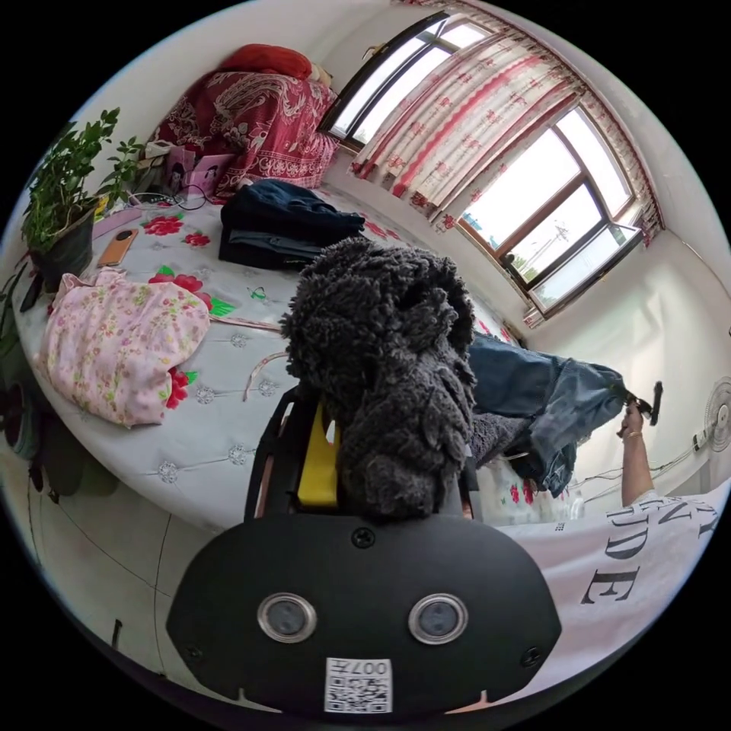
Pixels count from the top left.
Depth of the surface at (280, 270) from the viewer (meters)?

Depth: 0.625 meters.

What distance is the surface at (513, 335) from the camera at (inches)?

Looks like 91.1 inches.

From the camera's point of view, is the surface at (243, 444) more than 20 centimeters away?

yep

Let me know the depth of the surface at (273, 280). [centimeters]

Depth: 58.8 centimeters.

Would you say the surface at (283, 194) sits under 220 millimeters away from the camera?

nope

